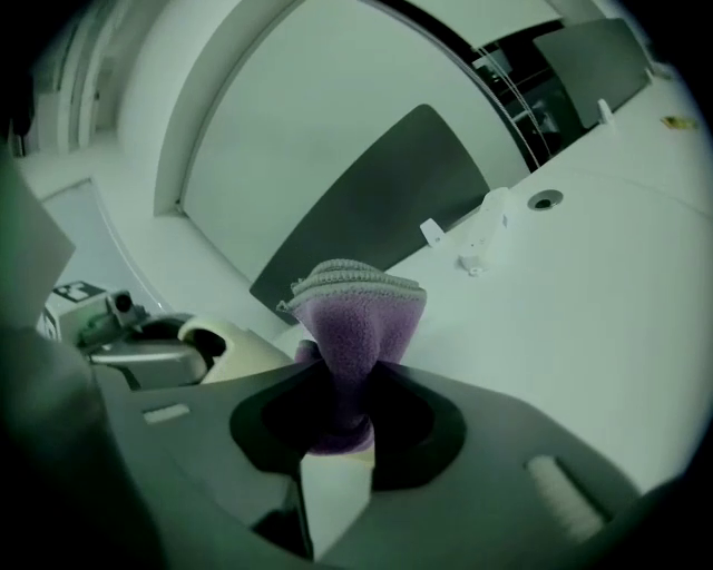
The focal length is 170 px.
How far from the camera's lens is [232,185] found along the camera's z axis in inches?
22.81

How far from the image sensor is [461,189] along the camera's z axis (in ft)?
0.944

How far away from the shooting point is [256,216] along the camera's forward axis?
0.643m

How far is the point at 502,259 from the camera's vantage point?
191 millimetres

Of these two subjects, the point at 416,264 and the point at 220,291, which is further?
the point at 220,291

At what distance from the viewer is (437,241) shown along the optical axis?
0.352 metres

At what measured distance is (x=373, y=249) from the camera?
42.0 centimetres

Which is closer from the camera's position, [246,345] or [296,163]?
[246,345]

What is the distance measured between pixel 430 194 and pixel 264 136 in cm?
60.6

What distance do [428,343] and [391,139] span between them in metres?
0.366

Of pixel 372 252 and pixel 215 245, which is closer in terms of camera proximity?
pixel 372 252

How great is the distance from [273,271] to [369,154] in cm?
44.3

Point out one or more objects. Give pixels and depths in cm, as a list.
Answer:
- pale cream drink container [224, 335]: 8.8 cm
- purple fleece cloth [355, 318]: 8.7 cm

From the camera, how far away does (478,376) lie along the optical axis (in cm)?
12.8

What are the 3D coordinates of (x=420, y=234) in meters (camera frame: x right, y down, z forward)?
(0.159, -0.111, 0.370)

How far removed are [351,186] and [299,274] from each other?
0.306m

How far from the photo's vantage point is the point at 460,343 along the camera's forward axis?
0.552 ft

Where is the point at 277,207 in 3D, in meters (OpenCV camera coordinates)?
(-0.293, -0.293, 0.603)
